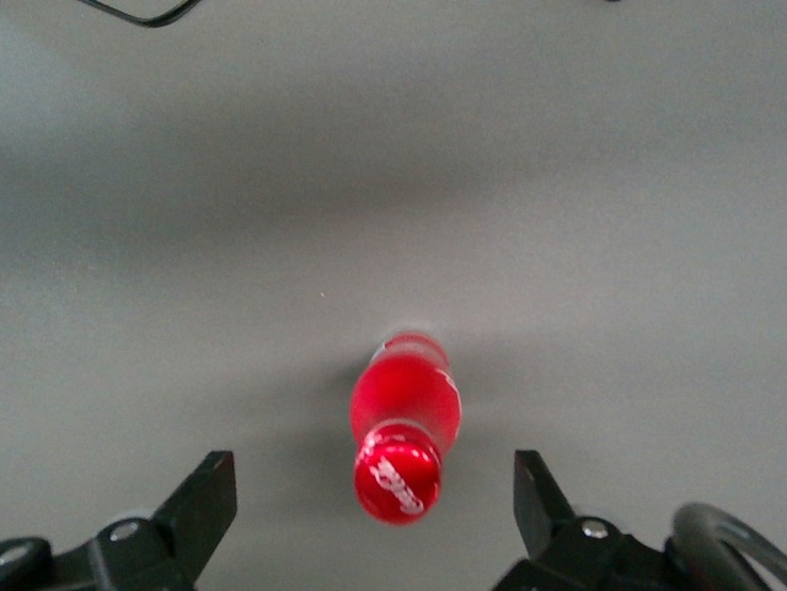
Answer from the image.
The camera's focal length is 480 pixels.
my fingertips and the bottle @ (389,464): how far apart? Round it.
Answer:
The gap is 2 centimeters.
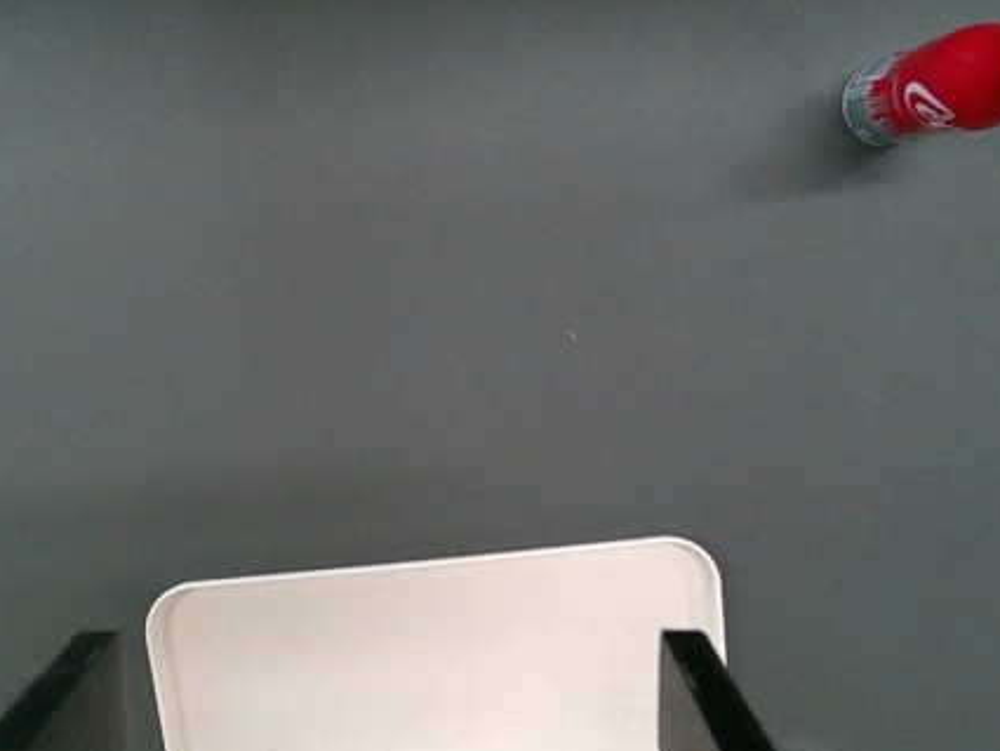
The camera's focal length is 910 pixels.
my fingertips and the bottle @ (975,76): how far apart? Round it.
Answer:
The gap is 41 centimeters.
